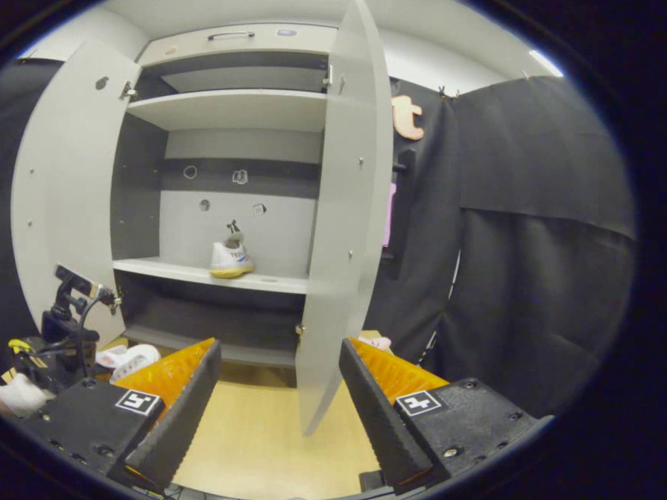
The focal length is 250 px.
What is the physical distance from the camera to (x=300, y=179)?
1.931 feet

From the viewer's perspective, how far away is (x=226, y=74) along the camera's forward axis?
0.39m

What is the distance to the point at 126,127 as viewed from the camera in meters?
0.29

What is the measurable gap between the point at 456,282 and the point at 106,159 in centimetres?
125.6

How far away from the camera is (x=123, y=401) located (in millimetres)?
44

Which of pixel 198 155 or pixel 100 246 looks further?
pixel 198 155

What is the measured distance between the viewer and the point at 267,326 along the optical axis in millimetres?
558

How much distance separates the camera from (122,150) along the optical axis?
0.30 meters

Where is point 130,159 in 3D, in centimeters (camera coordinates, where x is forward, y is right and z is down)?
(34.1, -42.4, -23.3)

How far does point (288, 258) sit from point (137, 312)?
1.453 feet

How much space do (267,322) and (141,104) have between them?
26.18 inches

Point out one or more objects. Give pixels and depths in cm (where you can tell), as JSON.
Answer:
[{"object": "shelved shoe", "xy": [230, 259], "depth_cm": 38.3}, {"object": "held shoe", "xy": [127, 358]}]

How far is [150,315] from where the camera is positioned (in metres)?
0.45

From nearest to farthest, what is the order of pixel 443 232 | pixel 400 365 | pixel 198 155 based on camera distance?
pixel 400 365 < pixel 198 155 < pixel 443 232

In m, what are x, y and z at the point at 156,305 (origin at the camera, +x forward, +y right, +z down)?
(0.494, -0.467, 0.176)

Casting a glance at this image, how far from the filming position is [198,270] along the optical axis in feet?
1.35

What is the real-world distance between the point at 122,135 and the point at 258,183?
1.205 ft

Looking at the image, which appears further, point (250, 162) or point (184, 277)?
point (250, 162)
